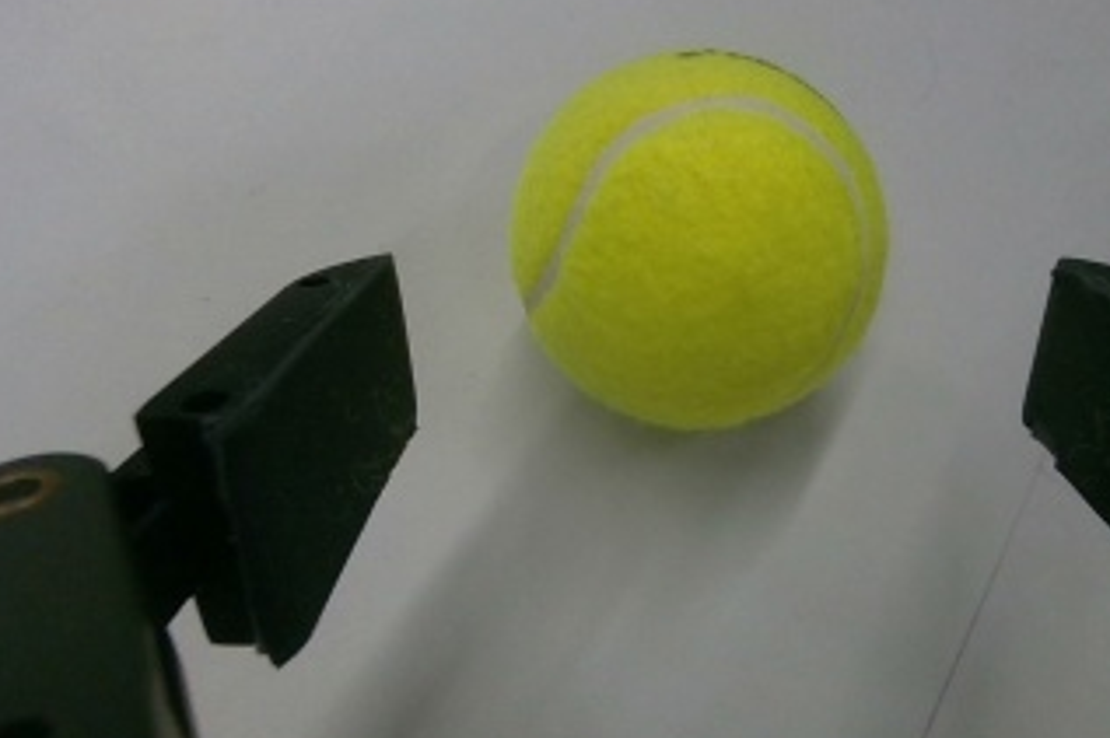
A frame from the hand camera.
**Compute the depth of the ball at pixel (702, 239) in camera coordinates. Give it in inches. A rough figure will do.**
4

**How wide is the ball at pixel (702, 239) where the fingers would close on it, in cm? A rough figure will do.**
6

